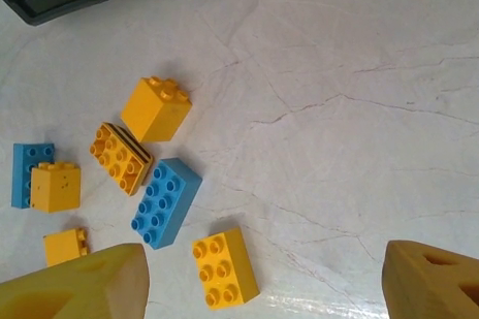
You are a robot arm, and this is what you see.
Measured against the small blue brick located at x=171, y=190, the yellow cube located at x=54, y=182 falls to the left in the image.
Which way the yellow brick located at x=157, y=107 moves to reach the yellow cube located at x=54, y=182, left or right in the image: left.
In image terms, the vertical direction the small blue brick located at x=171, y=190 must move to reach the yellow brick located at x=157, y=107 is up.
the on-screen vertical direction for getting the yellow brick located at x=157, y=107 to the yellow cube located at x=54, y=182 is down
